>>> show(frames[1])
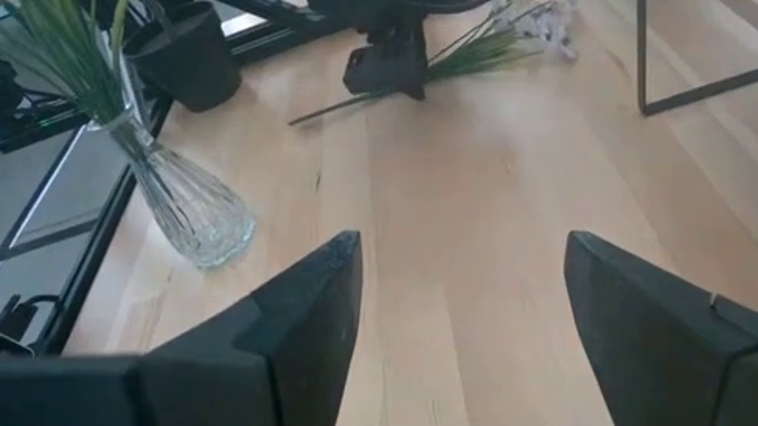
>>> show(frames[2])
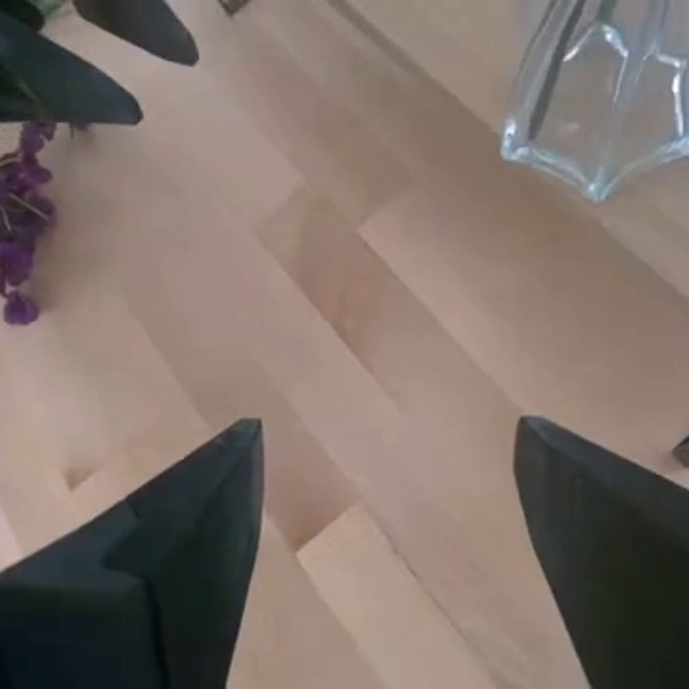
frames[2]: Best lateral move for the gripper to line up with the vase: right.
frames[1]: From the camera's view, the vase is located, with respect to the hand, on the left.
